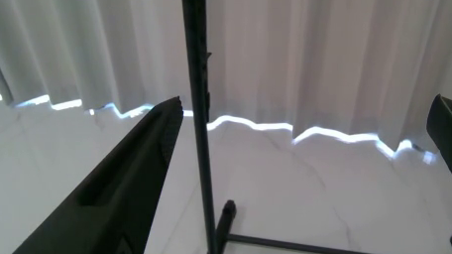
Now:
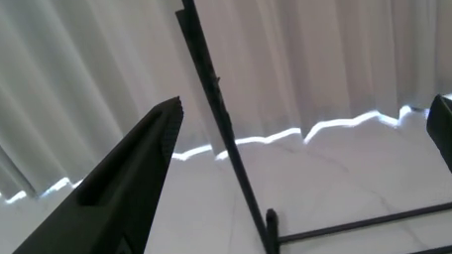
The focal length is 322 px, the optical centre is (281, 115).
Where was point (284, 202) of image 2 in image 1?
[249, 199]
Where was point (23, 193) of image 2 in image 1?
[0, 97]
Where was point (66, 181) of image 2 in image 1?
[47, 99]
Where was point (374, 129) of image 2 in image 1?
[368, 153]
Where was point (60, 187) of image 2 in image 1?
[40, 102]
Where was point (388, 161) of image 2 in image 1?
[369, 191]
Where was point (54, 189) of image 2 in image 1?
[33, 102]
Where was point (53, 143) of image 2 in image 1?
[43, 58]
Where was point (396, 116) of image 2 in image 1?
[395, 148]
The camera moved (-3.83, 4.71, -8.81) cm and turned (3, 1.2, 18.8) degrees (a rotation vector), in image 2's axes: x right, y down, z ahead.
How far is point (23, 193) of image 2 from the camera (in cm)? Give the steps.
Same point in image 1: (0, 97)
Lens distortion: too large to triangulate
Depth ≈ 152.2 cm
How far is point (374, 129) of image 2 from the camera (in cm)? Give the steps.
Same point in image 1: (368, 153)
Lens distortion: small
With the camera's turn undone = (368, 153) rotated by (-3, -1.2, -18.8) degrees = (372, 141)
Shift in y = 141 − 129 = 12 px
Pixels from centre = 141 − 115 = 26 px
Depth = (focal length × move down − pixels from centre × move ahead) / shift = (322 × 4.71 − 26 × (-8.81)) / 12 = (1516.62 − (-229.06)) / 12 = 1745.68 / 12 = 145.5 cm
